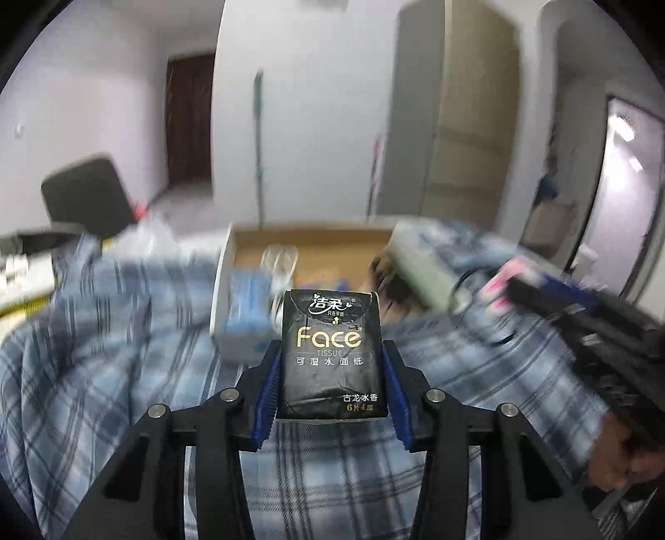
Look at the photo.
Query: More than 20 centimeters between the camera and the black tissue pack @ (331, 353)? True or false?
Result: False.
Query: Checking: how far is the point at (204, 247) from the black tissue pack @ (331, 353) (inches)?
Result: ~13 inches.
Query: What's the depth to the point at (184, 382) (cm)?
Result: ~17 centimeters.
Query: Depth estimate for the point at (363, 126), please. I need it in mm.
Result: ~1207 millimeters.
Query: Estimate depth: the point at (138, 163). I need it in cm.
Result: ~213 centimeters.
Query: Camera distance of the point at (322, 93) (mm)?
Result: ~1052 millimeters.
